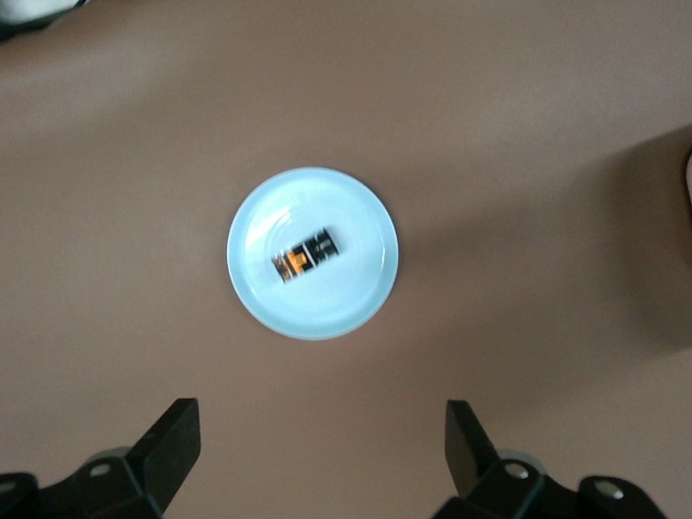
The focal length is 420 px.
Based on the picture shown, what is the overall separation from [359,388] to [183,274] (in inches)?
9.56

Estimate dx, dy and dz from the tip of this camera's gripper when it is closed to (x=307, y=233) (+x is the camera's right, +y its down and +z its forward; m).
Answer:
(-0.036, -0.097, 0.299)

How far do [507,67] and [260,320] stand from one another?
39.0 cm

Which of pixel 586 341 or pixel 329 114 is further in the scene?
pixel 586 341

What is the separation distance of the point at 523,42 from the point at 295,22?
9.79 inches

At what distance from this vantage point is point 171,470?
5.01 inches

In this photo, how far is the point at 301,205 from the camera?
0.46m

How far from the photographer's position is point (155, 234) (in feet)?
1.52

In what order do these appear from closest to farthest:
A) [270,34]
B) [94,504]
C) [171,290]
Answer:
[94,504]
[270,34]
[171,290]

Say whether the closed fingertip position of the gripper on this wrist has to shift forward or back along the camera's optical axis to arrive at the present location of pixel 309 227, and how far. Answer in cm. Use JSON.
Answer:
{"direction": "forward", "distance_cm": 29.9}

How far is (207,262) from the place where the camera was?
470 millimetres

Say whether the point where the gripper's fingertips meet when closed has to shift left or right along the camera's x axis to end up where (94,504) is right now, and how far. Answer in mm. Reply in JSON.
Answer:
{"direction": "left", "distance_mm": 45}

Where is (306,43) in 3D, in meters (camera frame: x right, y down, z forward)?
(-0.046, -0.235, 0.445)

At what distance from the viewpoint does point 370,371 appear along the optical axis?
0.49 meters

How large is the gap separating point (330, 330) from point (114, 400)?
0.27 meters

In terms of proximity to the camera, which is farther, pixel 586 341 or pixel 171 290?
pixel 586 341

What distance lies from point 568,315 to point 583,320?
0.02m

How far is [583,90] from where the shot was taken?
1.522 ft

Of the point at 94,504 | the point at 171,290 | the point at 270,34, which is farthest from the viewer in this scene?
the point at 171,290

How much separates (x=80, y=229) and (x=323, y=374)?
1.040 feet

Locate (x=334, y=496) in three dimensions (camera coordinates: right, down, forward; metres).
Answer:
(-0.018, 0.287, 0.514)

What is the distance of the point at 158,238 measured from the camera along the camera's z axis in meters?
0.46

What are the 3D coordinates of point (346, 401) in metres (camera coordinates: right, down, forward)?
(-0.003, 0.164, 0.498)

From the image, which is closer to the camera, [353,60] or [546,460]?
[353,60]

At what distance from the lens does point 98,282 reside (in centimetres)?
46.7

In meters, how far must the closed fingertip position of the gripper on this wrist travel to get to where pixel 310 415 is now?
0.36

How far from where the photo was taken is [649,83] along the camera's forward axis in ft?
1.53
